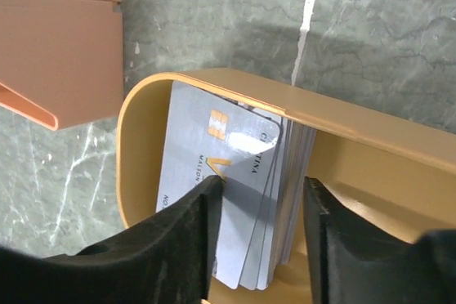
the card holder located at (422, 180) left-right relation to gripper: Right.
